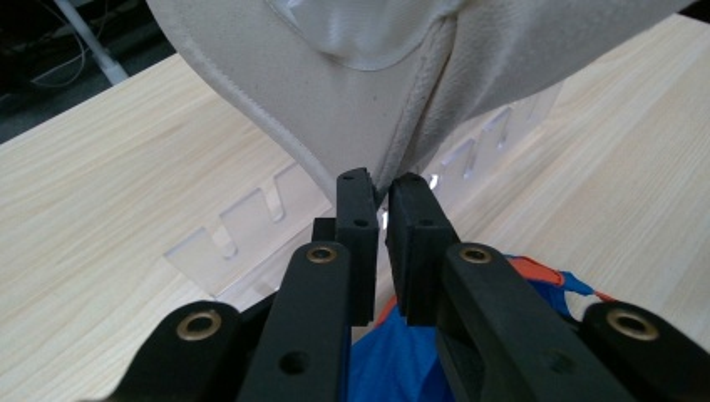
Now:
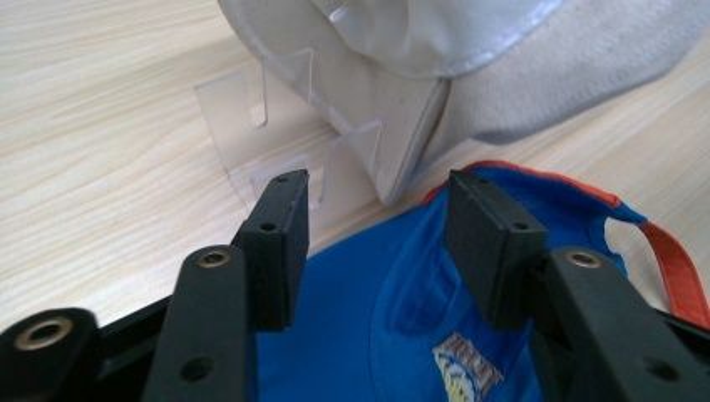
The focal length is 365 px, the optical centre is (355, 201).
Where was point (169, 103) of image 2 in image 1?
[154, 228]
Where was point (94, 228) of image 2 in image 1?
[106, 371]
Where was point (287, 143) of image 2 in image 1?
[262, 253]
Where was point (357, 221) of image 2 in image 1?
hidden
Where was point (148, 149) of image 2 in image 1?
[141, 281]
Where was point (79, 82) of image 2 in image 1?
[74, 222]
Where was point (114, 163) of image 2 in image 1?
[114, 301]
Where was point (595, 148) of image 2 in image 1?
[552, 198]
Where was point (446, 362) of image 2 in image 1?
out of view
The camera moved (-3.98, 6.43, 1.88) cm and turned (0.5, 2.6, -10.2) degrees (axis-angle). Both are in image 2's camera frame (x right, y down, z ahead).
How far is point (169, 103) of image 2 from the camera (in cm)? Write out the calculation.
Same point in image 1: (154, 228)
Lens distortion: small
Without the rotation = (154, 228) rotated by (-0.5, -2.6, 10.2) degrees = (130, 193)
Parallax in y = 193 - 103 = 90 px
Pixels from centre = 193 - 201 = -8 px
Depth = (focal length · move down - pixels from centre · move ahead) / parallax = (365 · 6.43 - (-8) · 1.88) / 90 = (2346.95 - (-15.04)) / 90 = 2361.99 / 90 = 26.2 cm
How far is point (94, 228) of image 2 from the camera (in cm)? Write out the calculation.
Same point in image 1: (106, 371)
Lens distortion: small
Without the rotation = (106, 371) rotated by (-0.5, -2.6, 10.2) degrees = (52, 331)
Parallax in y = 331 - 228 = 103 px
Pixels from centre = 331 - 201 = 130 px
Depth = (focal length · move down - pixels from centre · move ahead) / parallax = (365 · 6.43 - 130 · 1.88) / 103 = (2346.95 - 244.4) / 103 = 2102.55 / 103 = 20.4 cm
